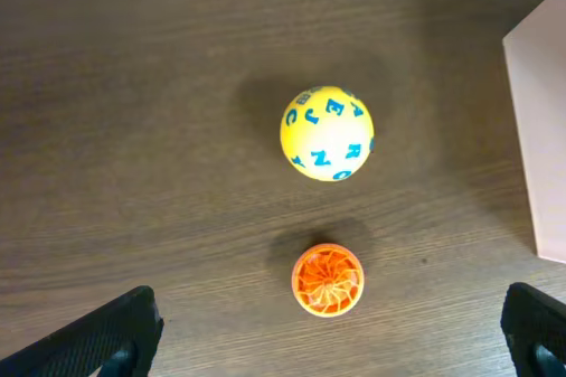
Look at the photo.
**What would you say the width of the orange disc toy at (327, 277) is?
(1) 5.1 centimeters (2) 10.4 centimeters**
1

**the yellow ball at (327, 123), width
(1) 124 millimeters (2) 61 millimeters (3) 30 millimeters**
2

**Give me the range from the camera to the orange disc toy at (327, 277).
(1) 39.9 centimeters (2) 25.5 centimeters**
2

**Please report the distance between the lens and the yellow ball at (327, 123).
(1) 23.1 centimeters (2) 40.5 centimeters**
1

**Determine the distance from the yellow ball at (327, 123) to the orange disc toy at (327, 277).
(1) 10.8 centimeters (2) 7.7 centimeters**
1

